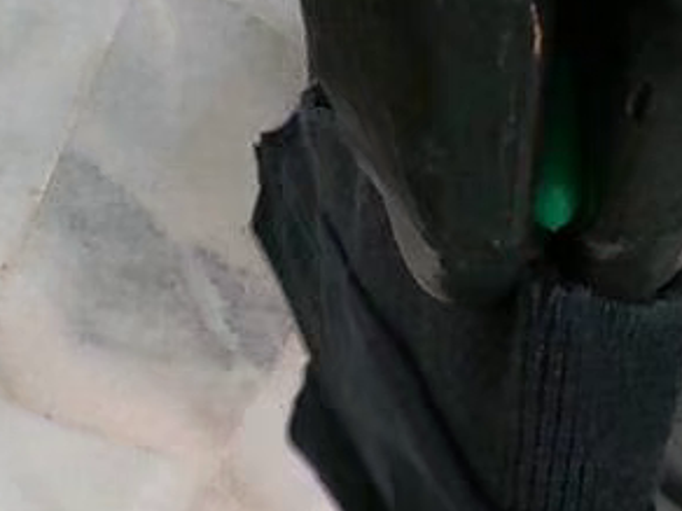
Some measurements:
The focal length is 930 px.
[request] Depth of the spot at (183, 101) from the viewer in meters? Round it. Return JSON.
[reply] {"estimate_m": 0.79}
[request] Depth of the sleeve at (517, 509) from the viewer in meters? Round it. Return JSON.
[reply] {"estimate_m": 0.09}
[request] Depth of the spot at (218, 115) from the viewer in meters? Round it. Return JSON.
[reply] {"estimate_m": 0.79}
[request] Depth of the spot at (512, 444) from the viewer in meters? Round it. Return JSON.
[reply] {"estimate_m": 0.09}
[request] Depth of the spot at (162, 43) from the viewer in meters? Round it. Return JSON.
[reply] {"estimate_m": 0.77}
